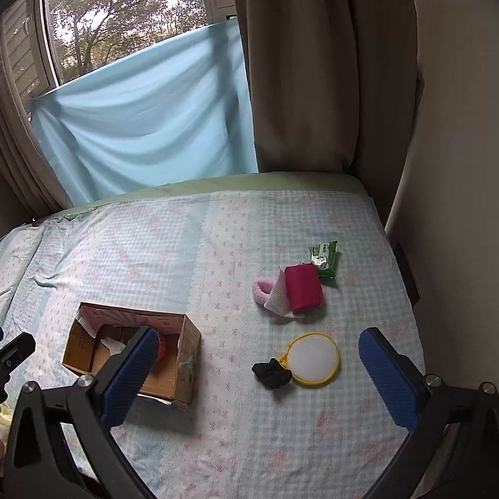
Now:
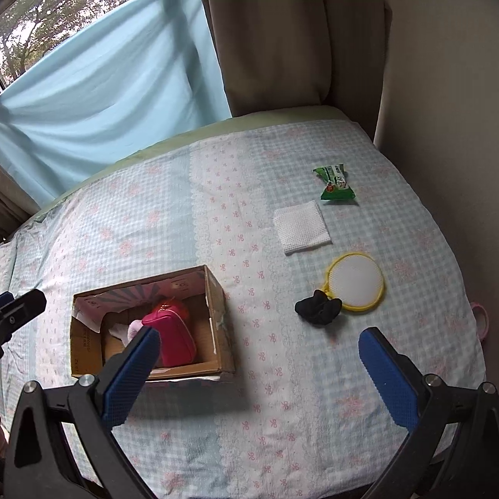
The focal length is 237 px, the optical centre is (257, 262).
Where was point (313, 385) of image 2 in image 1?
[249, 433]
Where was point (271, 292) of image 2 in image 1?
[238, 349]
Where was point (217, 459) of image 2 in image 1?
[156, 465]
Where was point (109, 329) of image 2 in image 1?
[102, 339]
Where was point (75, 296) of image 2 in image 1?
[82, 303]
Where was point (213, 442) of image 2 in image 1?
[157, 451]
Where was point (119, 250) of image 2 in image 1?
[128, 274]
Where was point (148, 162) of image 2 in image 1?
[172, 199]
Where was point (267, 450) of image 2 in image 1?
[197, 472]
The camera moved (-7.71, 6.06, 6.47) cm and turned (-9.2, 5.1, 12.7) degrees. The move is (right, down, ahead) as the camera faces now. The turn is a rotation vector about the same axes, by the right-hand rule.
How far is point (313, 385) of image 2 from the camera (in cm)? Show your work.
Same point in image 1: (249, 433)
Lens distortion: too large to triangulate
Depth ~ 34.8 cm
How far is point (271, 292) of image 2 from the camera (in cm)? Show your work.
Same point in image 1: (238, 349)
Lens distortion: small
Corrected for the turn = (238, 349) rotated by (9.2, -5.1, -12.7) degrees = (233, 313)
Shift in x = 233 - 271 = -38 px
Pixels from centre = 233 - 257 = -24 px
Depth = (focal length * move right - pixels from centre * move ahead) / shift = (237 * (-7.71) - (-24) * 6.47) / (-38) = (-1827.27 - (-155.28)) / (-38) = -1671.99 / (-38) = 44.0 cm
